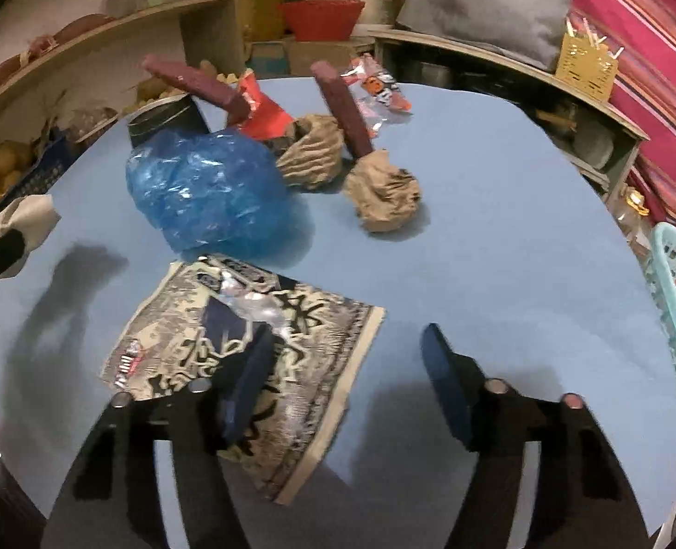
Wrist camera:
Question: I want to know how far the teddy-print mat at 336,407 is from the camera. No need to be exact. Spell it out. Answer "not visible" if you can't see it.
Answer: not visible

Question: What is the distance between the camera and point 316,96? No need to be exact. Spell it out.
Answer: thirty-one centimetres

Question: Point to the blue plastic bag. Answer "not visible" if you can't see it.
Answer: 205,191

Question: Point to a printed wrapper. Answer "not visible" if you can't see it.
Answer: 314,358

